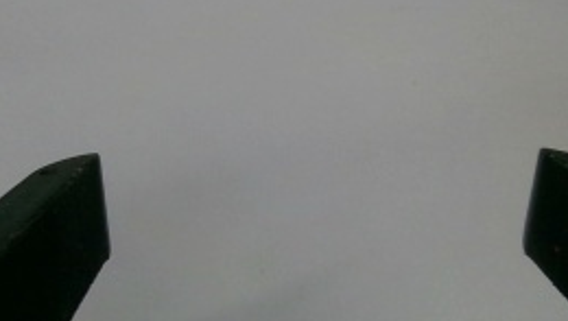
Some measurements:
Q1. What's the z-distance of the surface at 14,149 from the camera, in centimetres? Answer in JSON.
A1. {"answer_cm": 20.5}

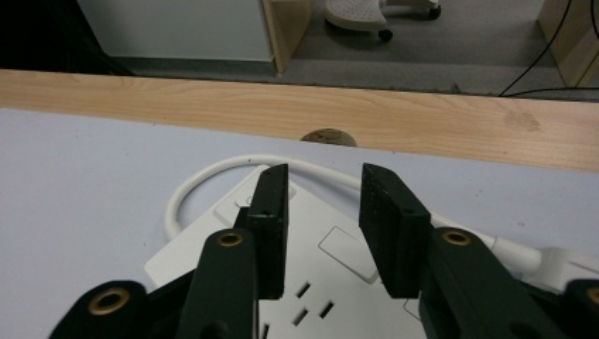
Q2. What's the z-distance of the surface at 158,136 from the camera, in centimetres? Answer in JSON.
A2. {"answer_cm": 25.4}

